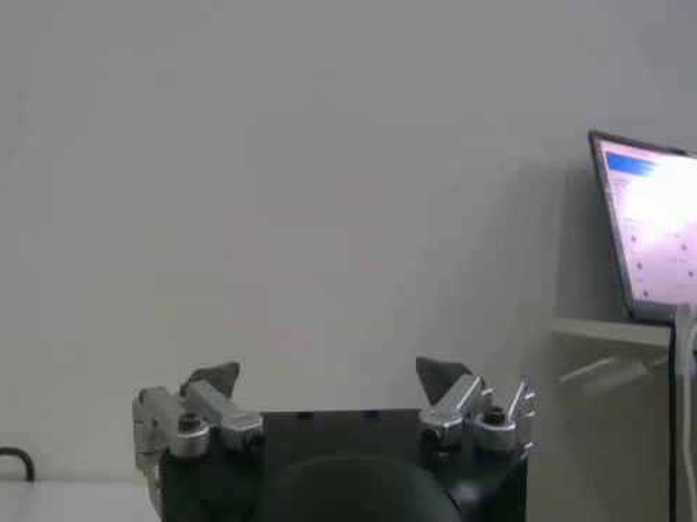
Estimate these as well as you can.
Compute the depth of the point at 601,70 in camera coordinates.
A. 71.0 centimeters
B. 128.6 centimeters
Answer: A
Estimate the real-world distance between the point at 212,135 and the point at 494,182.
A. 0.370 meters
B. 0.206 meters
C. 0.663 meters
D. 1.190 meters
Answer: A
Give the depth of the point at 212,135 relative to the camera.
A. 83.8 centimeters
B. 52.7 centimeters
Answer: B
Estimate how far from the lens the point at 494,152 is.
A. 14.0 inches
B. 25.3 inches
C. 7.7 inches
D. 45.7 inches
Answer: B
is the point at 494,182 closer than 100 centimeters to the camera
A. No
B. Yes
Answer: B
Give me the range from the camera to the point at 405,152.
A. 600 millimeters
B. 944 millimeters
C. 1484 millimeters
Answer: A
